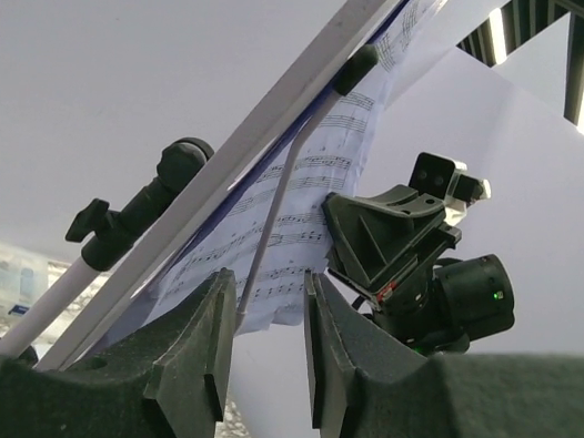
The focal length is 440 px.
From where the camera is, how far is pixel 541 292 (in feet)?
2.58

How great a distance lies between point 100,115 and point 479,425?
79.1 cm

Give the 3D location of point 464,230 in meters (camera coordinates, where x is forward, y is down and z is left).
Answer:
(0.888, 0.023, -0.352)

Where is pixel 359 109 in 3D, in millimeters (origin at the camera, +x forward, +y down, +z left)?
(269, -67, -41)

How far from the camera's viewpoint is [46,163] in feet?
2.41

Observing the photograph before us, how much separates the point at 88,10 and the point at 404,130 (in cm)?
69.6

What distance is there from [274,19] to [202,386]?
0.75m

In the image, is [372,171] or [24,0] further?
[372,171]

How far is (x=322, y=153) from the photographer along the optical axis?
0.869ft

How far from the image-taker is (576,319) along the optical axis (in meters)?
0.74

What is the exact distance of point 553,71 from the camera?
1.18m

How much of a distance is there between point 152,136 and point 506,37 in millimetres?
3436

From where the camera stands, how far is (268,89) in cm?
84.8

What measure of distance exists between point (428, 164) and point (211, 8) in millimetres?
468

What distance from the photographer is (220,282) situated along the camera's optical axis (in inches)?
5.09

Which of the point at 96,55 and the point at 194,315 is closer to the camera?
the point at 194,315

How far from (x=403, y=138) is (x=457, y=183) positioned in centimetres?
65.5

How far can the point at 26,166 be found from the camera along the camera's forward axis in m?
0.72

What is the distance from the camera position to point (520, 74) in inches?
44.05

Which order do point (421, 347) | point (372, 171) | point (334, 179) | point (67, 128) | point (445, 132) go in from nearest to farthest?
point (334, 179) < point (421, 347) < point (67, 128) < point (445, 132) < point (372, 171)

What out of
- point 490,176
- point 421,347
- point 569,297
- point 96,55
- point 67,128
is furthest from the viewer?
point 490,176

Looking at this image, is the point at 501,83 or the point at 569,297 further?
the point at 501,83

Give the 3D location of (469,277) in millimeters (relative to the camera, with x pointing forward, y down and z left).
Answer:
(404, 55, -165)
